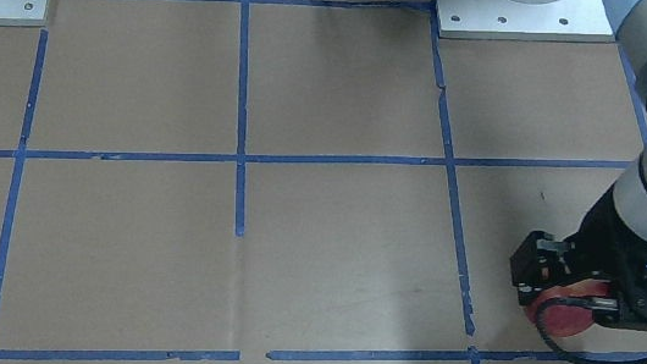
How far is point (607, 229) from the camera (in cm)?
65.9
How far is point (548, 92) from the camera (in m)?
1.043
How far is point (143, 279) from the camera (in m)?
0.888
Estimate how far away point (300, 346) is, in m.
0.860
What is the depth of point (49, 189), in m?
0.940
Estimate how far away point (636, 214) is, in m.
0.634
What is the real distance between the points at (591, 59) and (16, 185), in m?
0.711
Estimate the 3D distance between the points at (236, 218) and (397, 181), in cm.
18.7
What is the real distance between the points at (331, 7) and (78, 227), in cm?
43.3
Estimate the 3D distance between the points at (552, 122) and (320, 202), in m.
0.304
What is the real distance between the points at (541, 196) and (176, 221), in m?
0.412
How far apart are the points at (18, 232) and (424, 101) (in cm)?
49.1
